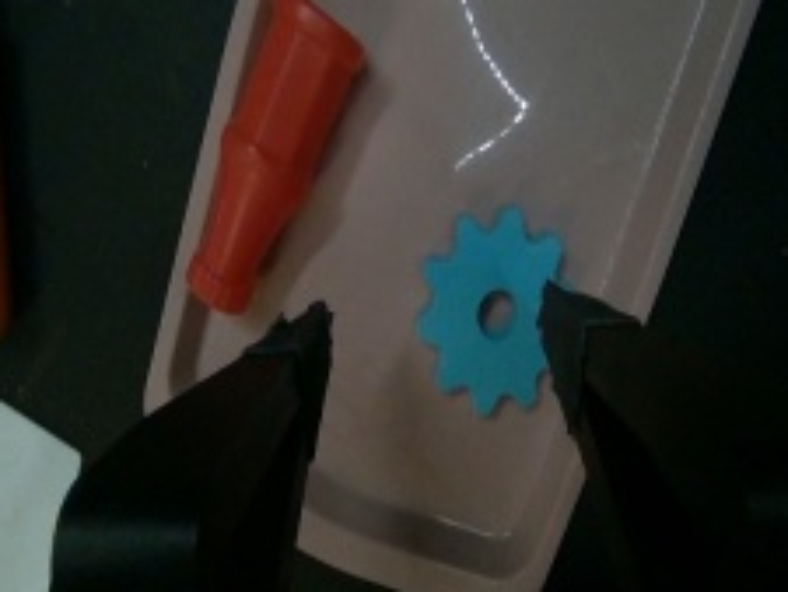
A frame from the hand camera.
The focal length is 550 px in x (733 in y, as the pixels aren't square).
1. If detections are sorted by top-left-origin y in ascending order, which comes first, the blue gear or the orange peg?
the orange peg
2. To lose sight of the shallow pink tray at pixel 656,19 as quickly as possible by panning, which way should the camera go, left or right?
left
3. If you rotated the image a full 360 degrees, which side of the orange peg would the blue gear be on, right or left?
right
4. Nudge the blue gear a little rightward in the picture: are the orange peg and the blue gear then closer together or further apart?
further apart
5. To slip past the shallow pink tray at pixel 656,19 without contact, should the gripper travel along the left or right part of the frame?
left
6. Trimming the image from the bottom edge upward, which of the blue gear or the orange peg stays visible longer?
the orange peg
